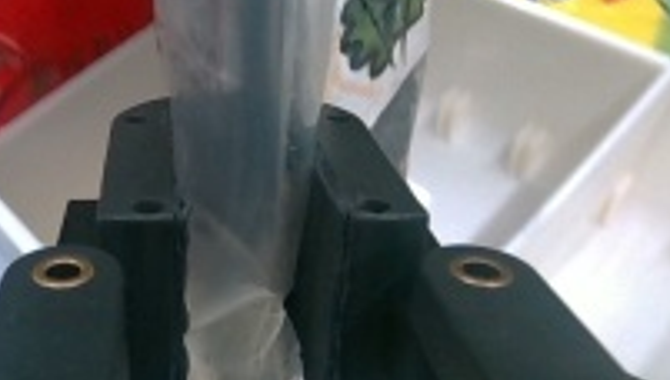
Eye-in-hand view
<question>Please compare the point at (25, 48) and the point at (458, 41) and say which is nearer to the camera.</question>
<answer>the point at (25, 48)</answer>
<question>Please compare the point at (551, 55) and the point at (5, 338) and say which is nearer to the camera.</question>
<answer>the point at (5, 338)</answer>
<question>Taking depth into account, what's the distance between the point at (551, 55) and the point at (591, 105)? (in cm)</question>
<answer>1.6cm</answer>
